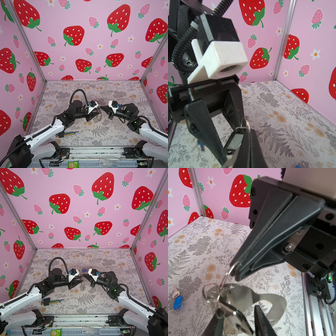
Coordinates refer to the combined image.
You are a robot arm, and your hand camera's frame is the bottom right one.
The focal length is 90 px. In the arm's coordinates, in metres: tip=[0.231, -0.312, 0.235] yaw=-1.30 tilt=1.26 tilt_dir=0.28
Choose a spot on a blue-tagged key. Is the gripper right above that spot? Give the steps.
Blue-tagged key: pixel (177, 301)
Going straight down, the gripper lands at: (238, 310)
Offset right in the picture ≈ -0.209 m
Offset up in the picture ≈ 0.092 m
Picture right, in the arm's axes = (cos(yaw), sin(yaw)) = (cos(-1.30), sin(-1.30)) = (0.267, -0.964)
Picture up, in the arm's axes = (-sin(yaw), cos(yaw)) = (0.964, 0.267)
Move = offset right × picture right + offset up × picture up = -0.209 × (0.267, -0.964) + 0.092 × (0.964, 0.267) = (0.033, 0.226) m
Target = tip + move = (0.231, -0.312) + (0.033, 0.226) = (0.264, -0.086) m
Distance to move = √(0.033² + 0.226²) = 0.228 m
Lined up (within 0.02 m)? 0.228 ≥ 0.02, so no
